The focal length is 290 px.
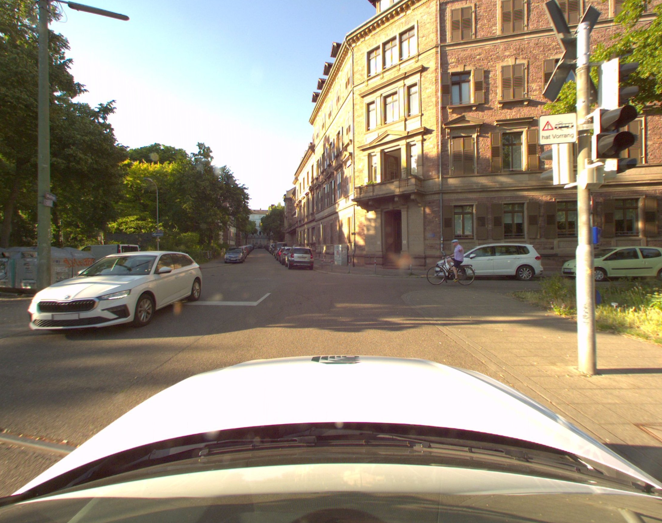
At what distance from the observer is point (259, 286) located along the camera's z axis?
32.6 feet

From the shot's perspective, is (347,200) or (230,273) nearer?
(230,273)

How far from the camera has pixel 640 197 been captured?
15044 mm

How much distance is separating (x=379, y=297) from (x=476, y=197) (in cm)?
1207

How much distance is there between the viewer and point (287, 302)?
285 inches

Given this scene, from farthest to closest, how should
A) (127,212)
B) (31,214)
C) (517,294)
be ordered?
(127,212) > (31,214) > (517,294)

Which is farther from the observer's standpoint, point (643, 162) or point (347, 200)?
point (347, 200)

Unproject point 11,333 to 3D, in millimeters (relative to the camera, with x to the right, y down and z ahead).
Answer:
(-5560, 1224, 5169)

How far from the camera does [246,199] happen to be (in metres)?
37.0

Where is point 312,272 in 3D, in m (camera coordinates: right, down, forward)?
(-0.97, 0.55, 14.90)

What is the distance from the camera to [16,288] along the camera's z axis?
10125 millimetres

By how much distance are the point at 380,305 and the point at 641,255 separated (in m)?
12.7

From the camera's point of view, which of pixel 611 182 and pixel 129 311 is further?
pixel 611 182

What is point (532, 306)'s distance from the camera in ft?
22.6

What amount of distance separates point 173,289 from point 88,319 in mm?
1616

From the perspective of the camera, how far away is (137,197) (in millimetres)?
42711

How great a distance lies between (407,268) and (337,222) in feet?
35.0

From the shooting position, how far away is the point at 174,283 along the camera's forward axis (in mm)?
6949

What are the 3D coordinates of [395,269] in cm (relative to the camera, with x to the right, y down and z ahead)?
(376, 44, 1696)

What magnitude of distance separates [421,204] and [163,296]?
15105 millimetres

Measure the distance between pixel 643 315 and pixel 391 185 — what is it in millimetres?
14041

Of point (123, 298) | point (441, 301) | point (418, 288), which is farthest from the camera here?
point (418, 288)

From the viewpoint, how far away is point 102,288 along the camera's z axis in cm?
529
